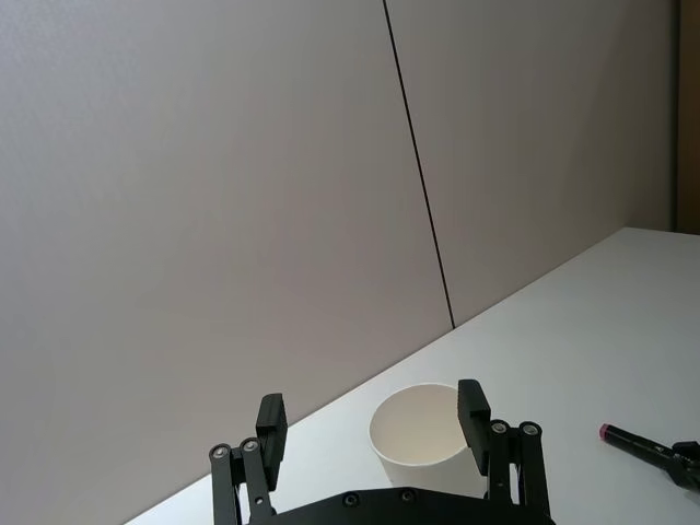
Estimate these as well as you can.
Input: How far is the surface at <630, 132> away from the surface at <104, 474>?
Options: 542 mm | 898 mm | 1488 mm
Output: 898 mm
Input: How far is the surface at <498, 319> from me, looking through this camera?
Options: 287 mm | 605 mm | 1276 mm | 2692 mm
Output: 605 mm
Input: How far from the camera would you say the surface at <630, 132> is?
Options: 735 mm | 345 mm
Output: 735 mm
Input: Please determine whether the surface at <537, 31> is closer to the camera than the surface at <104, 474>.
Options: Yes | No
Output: No
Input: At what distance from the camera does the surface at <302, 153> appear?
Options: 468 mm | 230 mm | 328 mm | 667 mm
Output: 468 mm
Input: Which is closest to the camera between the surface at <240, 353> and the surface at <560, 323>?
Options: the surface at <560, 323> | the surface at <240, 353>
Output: the surface at <240, 353>
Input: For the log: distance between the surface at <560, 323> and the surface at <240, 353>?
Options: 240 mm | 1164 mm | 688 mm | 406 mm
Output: 406 mm
